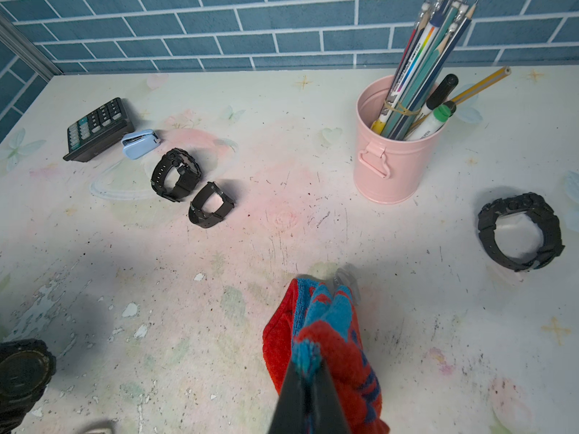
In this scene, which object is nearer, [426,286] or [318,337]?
[318,337]

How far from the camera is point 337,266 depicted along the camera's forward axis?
31.7 cm

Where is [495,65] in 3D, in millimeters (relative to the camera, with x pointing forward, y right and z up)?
(440, 382, 262)

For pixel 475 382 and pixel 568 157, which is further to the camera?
pixel 568 157

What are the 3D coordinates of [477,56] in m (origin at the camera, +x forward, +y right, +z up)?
(0.435, 0.343, 0.272)

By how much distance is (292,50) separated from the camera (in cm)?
50.3

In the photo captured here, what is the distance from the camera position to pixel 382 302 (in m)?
0.287

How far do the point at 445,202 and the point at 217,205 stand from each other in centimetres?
33.6

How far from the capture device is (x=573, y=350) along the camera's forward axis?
23.3 cm

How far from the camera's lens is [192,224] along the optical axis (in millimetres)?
387

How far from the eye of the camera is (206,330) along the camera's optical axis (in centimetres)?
31.3

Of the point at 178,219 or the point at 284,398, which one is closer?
the point at 284,398

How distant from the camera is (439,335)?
26.2 cm

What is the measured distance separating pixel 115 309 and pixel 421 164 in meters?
0.438

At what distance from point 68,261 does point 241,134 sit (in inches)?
13.18

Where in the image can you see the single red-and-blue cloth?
(330, 331)

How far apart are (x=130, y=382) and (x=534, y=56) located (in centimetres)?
78.4

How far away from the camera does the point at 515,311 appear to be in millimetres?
258
